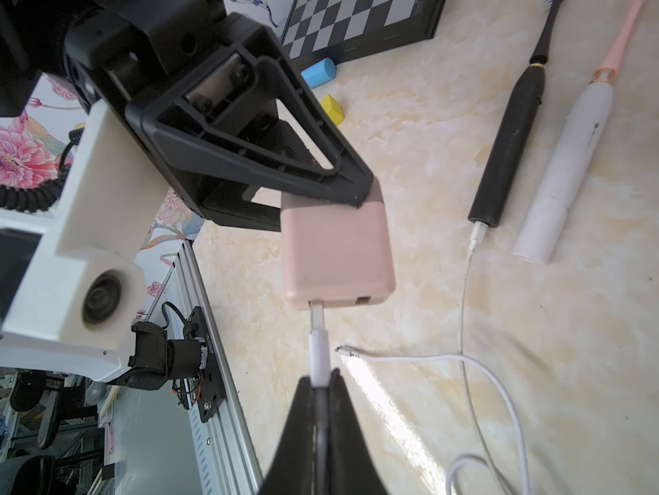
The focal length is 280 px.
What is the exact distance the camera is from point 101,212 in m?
0.102

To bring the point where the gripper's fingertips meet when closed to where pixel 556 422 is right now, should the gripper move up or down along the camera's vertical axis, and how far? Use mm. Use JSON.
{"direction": "down", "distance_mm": 66}

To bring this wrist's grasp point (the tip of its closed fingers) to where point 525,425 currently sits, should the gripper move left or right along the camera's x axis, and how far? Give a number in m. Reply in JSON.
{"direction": "right", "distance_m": 0.146}

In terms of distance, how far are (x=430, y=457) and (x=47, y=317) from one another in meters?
0.282

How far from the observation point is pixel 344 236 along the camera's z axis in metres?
0.102

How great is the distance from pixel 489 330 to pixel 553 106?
186mm

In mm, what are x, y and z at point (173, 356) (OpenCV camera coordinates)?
(-266, 171, 464)

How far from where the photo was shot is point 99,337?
0.096 m

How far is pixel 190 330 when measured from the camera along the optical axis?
1.818ft

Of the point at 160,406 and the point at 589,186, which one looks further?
the point at 160,406

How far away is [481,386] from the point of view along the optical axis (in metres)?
0.234

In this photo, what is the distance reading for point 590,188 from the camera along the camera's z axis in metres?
0.215

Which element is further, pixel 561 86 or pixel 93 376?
pixel 93 376

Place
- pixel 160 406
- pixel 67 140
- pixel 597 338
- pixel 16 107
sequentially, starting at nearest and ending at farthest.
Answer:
pixel 16 107
pixel 597 338
pixel 67 140
pixel 160 406

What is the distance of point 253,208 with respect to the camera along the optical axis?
0.427 feet

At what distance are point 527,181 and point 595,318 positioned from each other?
0.354 feet

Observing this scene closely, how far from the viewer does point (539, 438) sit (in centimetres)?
20.6

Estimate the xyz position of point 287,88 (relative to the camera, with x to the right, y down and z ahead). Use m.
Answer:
(-0.017, -0.060, 0.109)

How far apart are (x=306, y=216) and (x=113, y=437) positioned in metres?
0.998

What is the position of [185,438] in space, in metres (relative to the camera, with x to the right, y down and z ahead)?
(-0.270, 0.329, 0.515)

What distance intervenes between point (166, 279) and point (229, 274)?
12.85 inches

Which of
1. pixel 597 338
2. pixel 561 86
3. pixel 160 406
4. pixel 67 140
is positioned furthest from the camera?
pixel 160 406

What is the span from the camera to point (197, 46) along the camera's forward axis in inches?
3.96

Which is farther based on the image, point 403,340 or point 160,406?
point 160,406

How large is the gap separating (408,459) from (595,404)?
0.148 metres

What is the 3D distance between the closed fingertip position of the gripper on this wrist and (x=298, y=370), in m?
0.290

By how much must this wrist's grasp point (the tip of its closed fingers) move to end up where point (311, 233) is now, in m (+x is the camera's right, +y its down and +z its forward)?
(-0.004, -0.052, 0.006)
